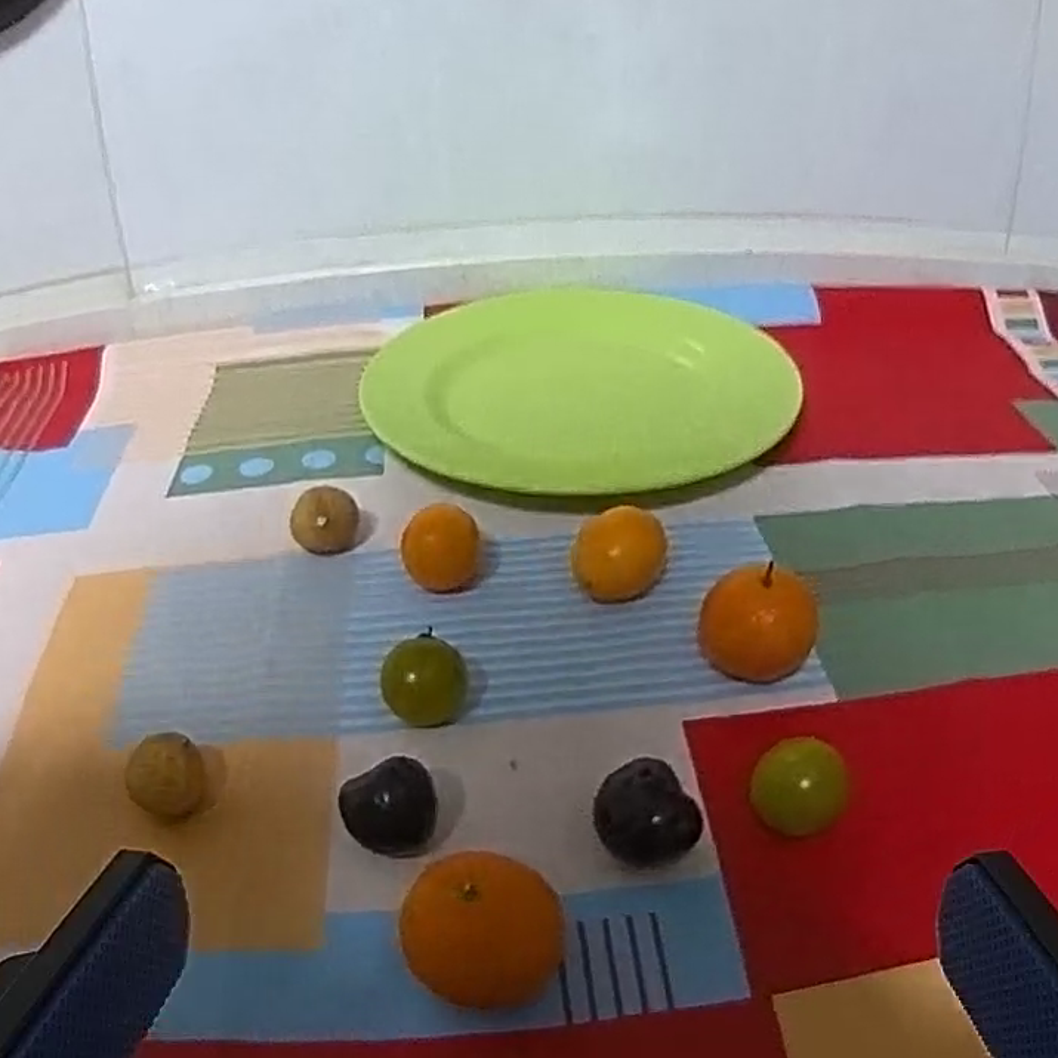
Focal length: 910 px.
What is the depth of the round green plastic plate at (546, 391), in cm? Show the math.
Actual size ≈ 21.7 cm
Edges: (360, 392), (801, 392)
Size in pixels = 801 - 360 = 441 px
Depth = focal length × actual size / size in pixels = 910 × 21.7 / 441 = 44.8 cm
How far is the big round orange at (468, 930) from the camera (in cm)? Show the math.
Actual size ≈ 4.0 cm
Edges: (398, 930), (563, 930)
Size in pixels = 563 - 398 = 165 px
Depth = focal length × actual size / size in pixels = 910 × 4.0 / 165 = 22.1 cm
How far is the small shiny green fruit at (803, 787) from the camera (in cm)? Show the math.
Actual size ≈ 2.9 cm
Edges: (750, 787), (850, 787)
Size in pixels = 850 - 750 = 100 px
Depth = focal length × actual size / size in pixels = 910 × 2.9 / 100 = 26.4 cm
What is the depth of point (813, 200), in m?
0.529
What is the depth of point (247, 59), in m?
0.435
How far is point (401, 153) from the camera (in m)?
0.485
